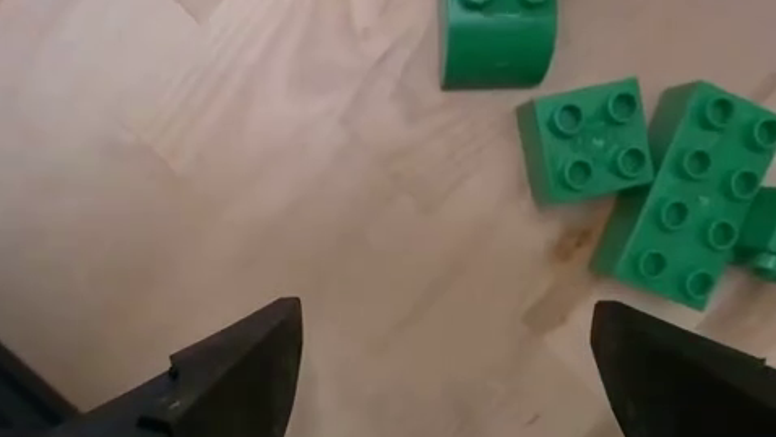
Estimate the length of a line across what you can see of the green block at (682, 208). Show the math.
Real span ≈ 6.2 cm
Edge pixels: (649, 289), (731, 95)
Apparent span = √((731 − 649)² + (289 − 95)²) = 211 px
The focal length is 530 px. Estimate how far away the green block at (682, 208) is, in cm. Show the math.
Distance = focal length × real span ÷ apparent span = 530 × 6.2 ÷ 211 = 15.6 cm
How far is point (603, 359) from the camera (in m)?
0.100
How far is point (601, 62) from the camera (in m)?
0.170
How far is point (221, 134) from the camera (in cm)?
16.6
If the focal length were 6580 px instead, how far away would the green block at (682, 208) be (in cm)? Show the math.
Distance = focal length × real span ÷ apparent span = 6580 × 6.2 ÷ 211 = 193.3 cm
